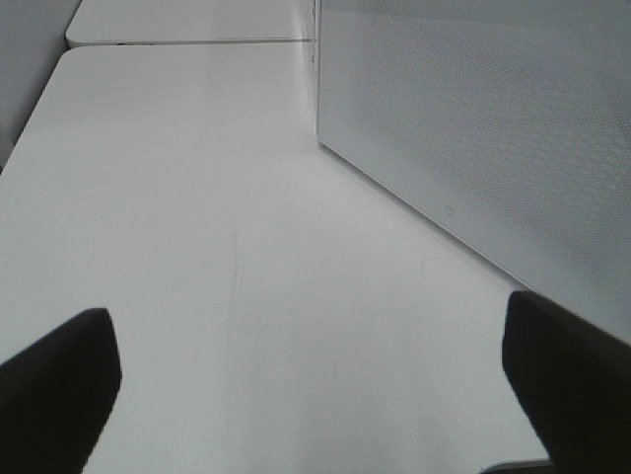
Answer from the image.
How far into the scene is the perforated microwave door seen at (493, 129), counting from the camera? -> 36.4 cm
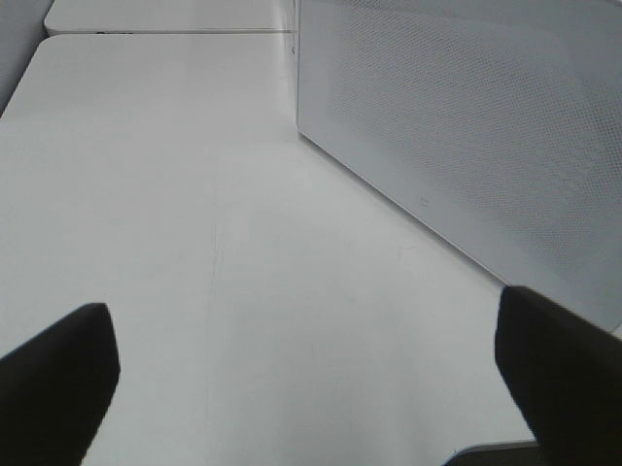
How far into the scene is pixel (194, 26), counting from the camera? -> 68.3 cm
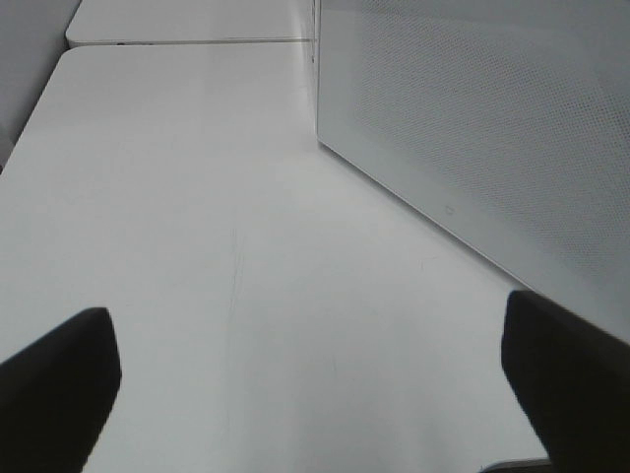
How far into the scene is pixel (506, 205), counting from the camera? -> 39.0 cm
